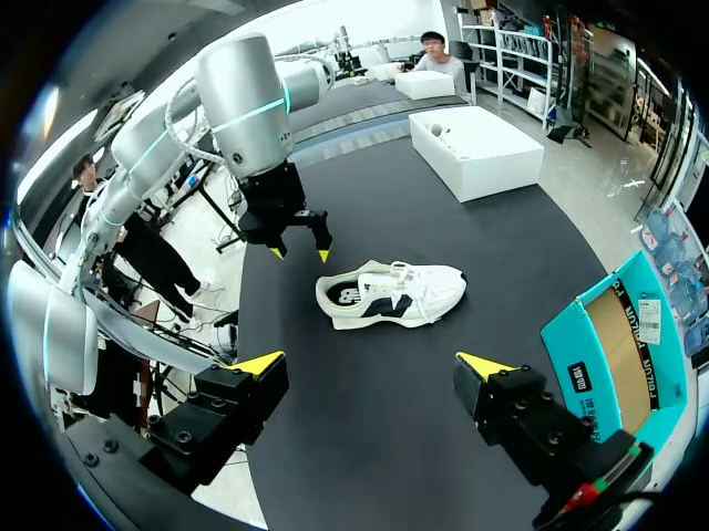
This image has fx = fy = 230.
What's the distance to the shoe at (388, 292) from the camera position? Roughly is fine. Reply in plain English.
Looks like 41 cm.

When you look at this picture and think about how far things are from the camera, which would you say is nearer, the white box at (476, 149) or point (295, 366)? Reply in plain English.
Point (295, 366) is closer.

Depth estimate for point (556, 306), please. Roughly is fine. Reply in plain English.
It's about 38 cm away.

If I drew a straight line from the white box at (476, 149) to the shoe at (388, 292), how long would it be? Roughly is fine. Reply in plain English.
About 61 cm, straight-line.

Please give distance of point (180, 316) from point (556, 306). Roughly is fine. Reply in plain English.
Approximately 240 cm.

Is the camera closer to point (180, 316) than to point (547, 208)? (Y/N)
N

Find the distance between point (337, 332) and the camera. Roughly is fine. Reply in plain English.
48 cm.

